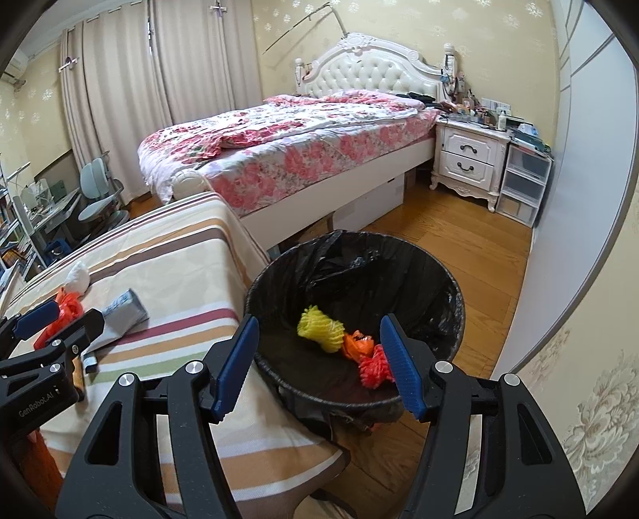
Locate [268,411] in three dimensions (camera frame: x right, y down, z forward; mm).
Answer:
(-38, 112, 152)

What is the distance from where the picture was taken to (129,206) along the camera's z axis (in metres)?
2.201

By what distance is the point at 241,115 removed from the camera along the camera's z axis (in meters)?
1.781

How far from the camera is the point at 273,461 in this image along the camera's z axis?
112 millimetres

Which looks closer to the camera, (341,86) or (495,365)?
(495,365)

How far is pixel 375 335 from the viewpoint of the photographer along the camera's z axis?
37.2 centimetres

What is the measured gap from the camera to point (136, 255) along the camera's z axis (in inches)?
11.28

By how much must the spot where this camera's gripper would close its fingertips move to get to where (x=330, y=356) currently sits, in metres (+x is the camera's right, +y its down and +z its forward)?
(0.014, 0.115, 0.229)

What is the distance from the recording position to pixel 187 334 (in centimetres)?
18.5

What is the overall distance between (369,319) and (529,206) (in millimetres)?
1615

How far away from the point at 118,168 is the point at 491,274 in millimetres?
3392

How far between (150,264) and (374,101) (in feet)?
5.629

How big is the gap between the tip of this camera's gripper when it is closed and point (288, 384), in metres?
0.123

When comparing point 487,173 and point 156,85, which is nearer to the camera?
point 487,173

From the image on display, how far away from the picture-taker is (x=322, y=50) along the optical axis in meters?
2.023

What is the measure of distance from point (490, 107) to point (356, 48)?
1.358m

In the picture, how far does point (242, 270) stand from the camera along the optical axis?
1.315ft

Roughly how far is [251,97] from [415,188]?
245.0 centimetres

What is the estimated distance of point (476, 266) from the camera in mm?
1061

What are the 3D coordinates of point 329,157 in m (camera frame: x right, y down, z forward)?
(0.035, -0.396, 0.915)

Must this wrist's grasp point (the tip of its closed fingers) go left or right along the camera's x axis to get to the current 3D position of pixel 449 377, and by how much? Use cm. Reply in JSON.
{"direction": "right", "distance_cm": 4.1}

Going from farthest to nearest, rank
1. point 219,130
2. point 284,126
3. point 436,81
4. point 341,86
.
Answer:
1. point 341,86
2. point 436,81
3. point 219,130
4. point 284,126

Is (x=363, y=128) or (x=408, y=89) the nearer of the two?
(x=363, y=128)

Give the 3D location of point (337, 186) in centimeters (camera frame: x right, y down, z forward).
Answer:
(7.2, -30.8, 102.9)

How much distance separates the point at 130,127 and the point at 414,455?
333.1 cm

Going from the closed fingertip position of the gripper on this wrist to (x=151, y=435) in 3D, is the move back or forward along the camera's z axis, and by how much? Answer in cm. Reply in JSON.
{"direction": "back", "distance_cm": 8.1}

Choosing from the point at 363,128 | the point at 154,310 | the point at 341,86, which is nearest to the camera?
the point at 154,310
